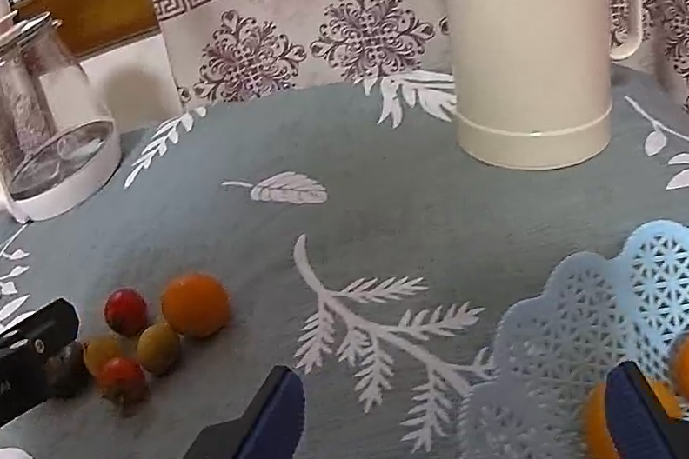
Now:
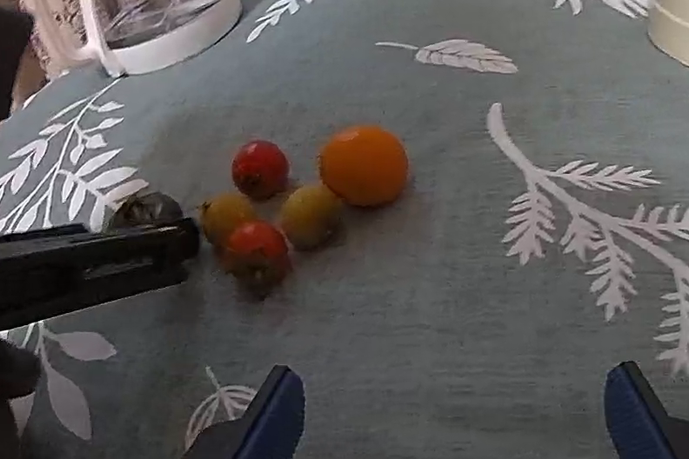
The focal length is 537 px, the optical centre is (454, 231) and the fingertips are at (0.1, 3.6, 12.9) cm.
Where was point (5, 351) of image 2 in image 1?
out of view
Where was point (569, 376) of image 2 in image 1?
out of view
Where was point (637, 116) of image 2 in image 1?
[424, 226]
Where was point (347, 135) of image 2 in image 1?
[180, 280]
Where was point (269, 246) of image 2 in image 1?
[128, 376]
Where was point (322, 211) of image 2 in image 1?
[164, 346]
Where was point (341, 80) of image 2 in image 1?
[191, 223]
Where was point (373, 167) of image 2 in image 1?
[200, 306]
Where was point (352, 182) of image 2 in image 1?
[186, 319]
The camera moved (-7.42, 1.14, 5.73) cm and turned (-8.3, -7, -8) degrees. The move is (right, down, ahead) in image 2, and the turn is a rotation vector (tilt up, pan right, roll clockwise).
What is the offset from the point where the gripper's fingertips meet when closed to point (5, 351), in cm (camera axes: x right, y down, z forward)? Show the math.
In image 1: out of view, so can't triangulate
Depth by eye ≈ 11.7 cm
Right of the camera ≈ -13.6 cm
Down from the camera ≈ 3.6 cm
From the fingertips = (right, down, depth) - fingertips = (-13.6, 3.6, 11.7) - (0.1, 3.6, 12.9) = (-13.7, 0.0, -1.2) cm
Between the fingers? no
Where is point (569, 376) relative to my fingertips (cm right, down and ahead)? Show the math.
In image 1: out of view, so can't triangulate
Depth by eye ≈ 17.0 cm
Right of the camera ≈ 3.8 cm
Down from the camera ≈ 4.8 cm
From the fingertips = (right, down, depth) - fingertips = (3.8, 4.8, 17.0) - (0.1, 3.6, 12.9) = (3.7, 1.2, 4.1) cm
Between the fingers? no
